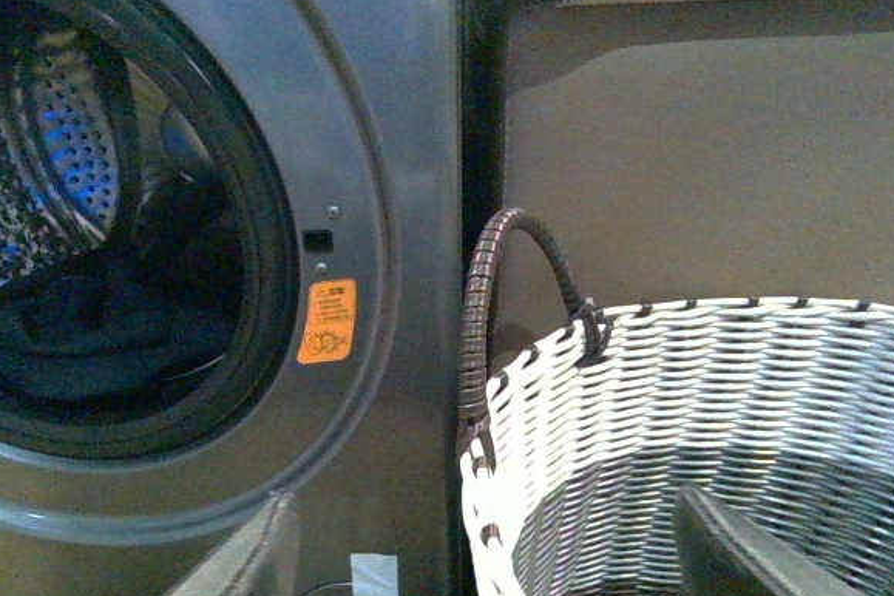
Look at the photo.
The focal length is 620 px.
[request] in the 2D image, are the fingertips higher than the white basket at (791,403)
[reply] No.
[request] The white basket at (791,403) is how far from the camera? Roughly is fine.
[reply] Close to 444 mm.
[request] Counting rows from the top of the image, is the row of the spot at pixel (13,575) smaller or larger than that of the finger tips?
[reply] The row number is larger for the spot at pixel (13,575).
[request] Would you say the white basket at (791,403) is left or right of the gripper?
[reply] Easy: right.
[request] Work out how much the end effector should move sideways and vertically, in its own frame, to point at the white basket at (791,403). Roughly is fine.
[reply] You'd move 261 mm to the right and 179 mm down.
